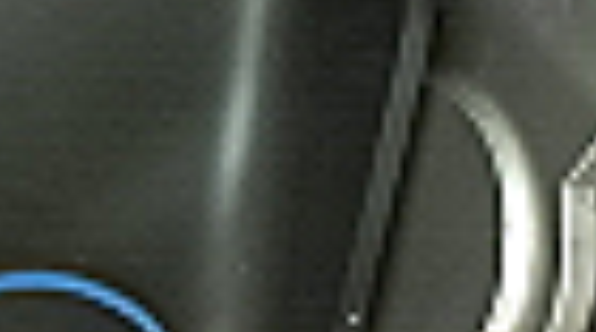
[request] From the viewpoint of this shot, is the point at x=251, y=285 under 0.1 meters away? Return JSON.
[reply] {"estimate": false}
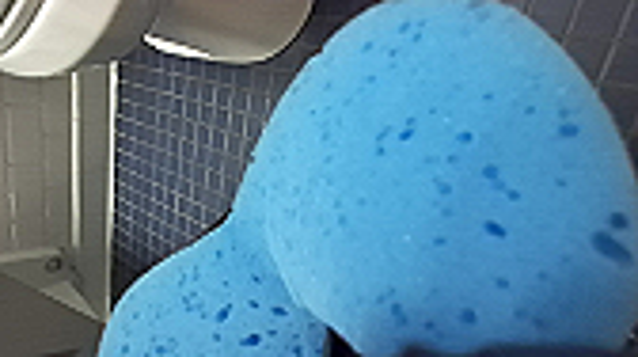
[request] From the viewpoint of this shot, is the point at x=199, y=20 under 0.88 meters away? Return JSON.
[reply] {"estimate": true}
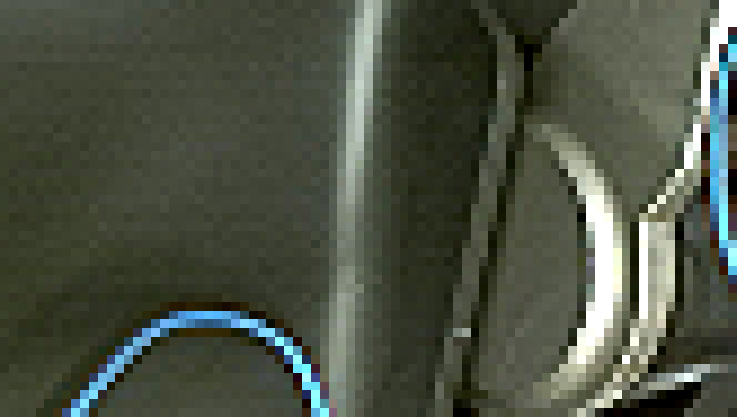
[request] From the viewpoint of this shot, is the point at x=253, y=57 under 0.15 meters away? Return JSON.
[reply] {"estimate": false}
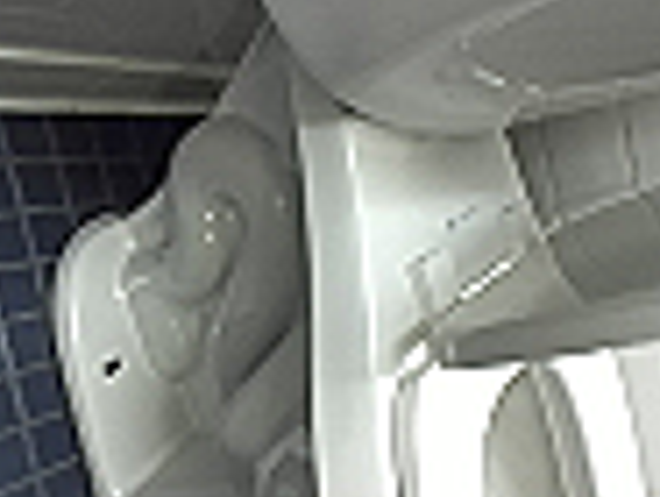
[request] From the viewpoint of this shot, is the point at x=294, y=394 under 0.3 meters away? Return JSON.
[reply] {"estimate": false}
